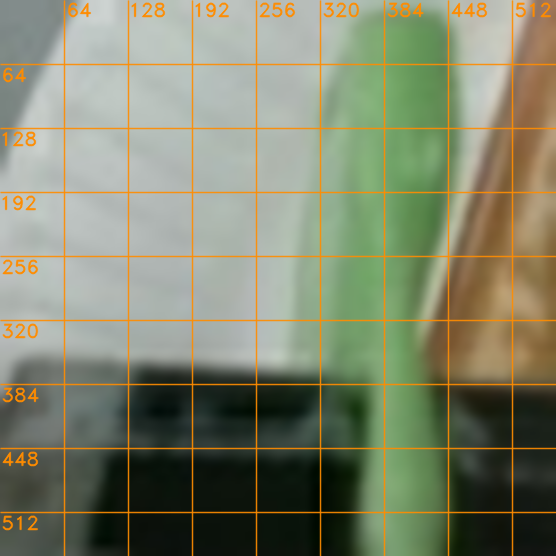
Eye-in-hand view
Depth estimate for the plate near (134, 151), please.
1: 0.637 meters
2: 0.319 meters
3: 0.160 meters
3: 0.160 meters
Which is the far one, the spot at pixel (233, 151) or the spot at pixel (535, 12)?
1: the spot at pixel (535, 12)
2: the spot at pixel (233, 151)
2: the spot at pixel (233, 151)
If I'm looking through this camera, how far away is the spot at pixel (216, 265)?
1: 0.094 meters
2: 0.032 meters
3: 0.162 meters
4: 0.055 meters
3: 0.162 meters
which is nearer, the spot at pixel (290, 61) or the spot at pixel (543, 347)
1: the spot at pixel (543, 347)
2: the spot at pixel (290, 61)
1: the spot at pixel (543, 347)
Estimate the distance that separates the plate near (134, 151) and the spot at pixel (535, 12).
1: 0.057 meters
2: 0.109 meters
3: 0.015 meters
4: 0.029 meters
1: 0.057 meters
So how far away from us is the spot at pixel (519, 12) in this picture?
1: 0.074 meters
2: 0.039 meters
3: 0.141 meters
3: 0.141 meters
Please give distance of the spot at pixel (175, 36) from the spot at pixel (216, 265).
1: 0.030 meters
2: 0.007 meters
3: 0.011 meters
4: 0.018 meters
1: 0.030 meters
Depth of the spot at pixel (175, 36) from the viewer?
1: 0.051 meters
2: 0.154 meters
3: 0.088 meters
2: 0.154 meters
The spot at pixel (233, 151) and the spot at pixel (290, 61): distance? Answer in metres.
0.014 meters.
